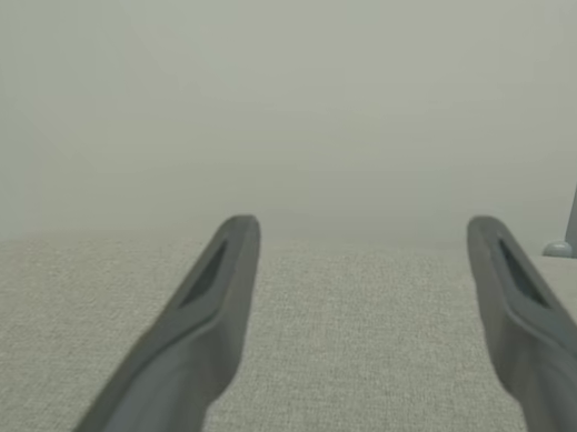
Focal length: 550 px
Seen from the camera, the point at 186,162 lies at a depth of 0.80 meters.
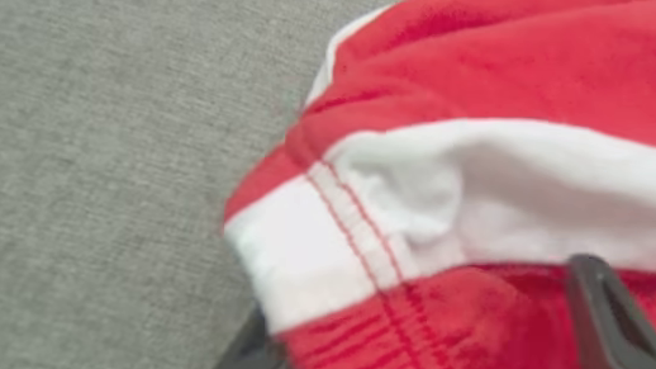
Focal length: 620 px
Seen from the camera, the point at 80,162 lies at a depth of 0.15 meters.
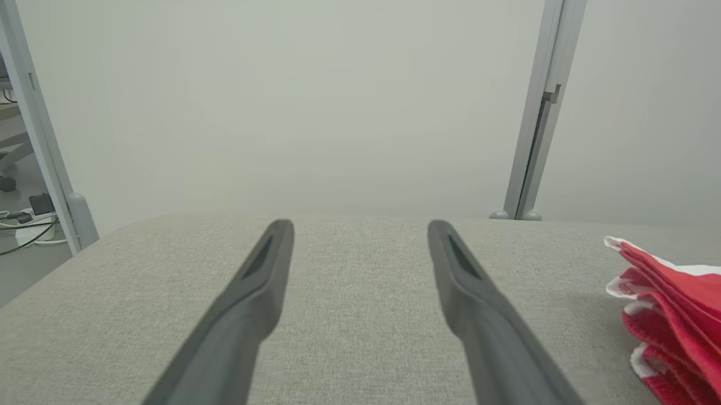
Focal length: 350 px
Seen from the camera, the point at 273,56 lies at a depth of 0.66 meters.
